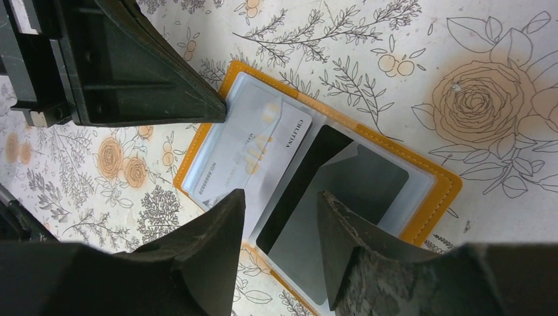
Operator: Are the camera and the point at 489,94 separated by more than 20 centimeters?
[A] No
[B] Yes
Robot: [A]
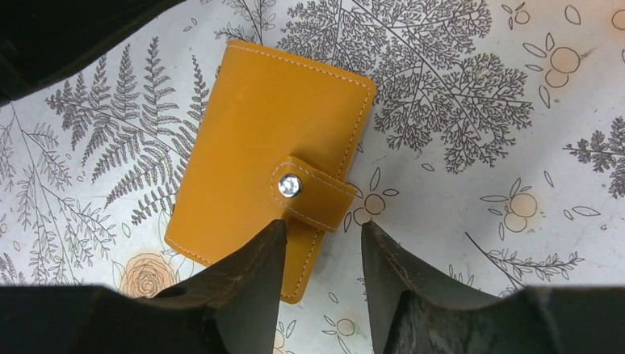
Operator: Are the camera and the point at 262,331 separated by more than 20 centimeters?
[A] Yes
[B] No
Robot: [B]
